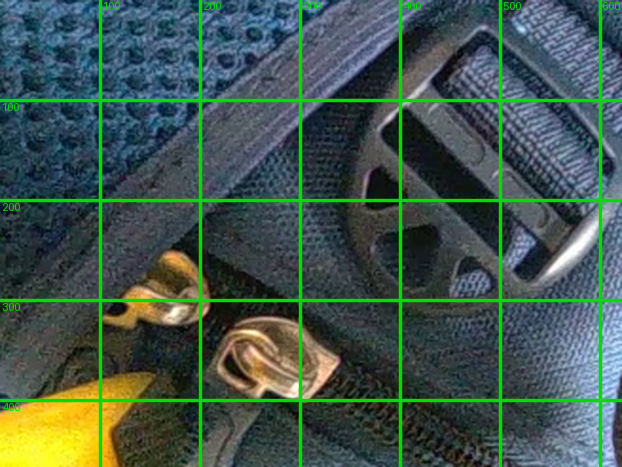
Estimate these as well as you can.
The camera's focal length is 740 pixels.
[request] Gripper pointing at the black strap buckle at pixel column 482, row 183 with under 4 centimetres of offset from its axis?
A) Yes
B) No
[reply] A
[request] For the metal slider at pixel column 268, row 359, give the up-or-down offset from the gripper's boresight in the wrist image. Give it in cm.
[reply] 0.7 centimetres up
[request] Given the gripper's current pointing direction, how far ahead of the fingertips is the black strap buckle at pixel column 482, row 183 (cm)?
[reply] 1.1 centimetres
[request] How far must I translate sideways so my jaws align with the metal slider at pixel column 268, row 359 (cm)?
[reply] 1.6 centimetres left
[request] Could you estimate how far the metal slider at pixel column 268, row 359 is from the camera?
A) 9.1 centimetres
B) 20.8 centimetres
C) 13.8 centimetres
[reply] A
